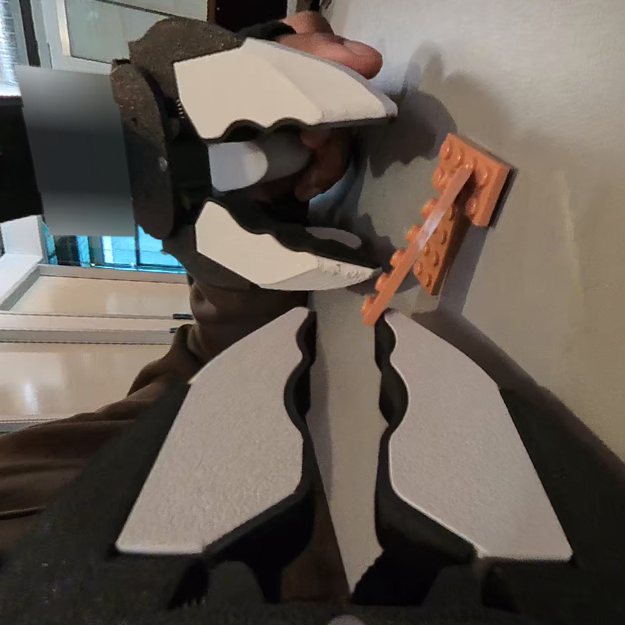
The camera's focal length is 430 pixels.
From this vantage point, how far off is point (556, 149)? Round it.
0.10 m
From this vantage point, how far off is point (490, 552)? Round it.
0.06 m
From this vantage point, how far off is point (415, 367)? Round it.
0.10 m
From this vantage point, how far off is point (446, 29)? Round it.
0.15 m
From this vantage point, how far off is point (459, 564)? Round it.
0.06 m
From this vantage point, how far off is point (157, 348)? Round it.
3.36 m
